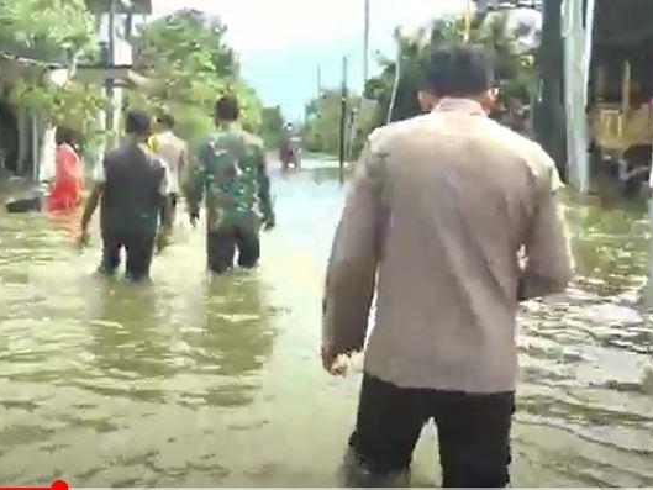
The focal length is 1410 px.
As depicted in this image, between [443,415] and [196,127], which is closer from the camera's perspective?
[443,415]

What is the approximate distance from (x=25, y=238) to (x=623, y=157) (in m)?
18.7

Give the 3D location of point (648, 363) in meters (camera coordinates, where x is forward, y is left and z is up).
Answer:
(7.99, -1.82, -0.67)

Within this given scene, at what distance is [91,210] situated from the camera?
1075 centimetres

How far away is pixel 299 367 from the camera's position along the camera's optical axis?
7.60 metres

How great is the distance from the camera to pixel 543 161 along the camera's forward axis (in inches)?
150

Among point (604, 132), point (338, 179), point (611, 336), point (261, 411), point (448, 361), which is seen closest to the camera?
point (448, 361)

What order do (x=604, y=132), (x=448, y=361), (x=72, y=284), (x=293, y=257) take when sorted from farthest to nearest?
1. (x=604, y=132)
2. (x=293, y=257)
3. (x=72, y=284)
4. (x=448, y=361)

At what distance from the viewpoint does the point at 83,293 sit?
34.8ft

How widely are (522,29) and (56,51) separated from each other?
20218mm

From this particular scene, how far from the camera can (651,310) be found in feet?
33.9

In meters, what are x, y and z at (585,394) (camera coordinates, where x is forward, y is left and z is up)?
(7.05, -1.29, -0.74)

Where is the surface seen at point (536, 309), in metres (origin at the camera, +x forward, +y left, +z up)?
(10.43, -1.55, -0.47)

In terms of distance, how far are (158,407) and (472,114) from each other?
308cm

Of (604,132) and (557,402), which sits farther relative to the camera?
(604,132)

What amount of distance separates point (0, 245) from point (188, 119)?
21.0 meters

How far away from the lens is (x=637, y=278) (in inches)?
501

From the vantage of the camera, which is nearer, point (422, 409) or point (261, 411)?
point (422, 409)

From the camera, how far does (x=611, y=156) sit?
1286 inches

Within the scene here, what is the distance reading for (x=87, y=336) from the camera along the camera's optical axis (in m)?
8.56

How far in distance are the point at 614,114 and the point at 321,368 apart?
1030 inches

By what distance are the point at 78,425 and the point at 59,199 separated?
14227mm

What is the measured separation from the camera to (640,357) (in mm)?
8210
